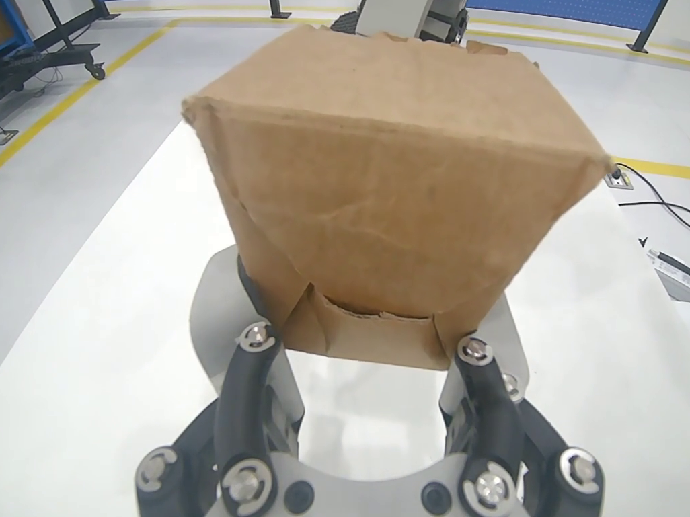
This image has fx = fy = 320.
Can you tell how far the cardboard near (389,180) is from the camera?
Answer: Roughly 6.1cm.
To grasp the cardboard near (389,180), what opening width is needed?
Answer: I'd estimate 9.1cm.
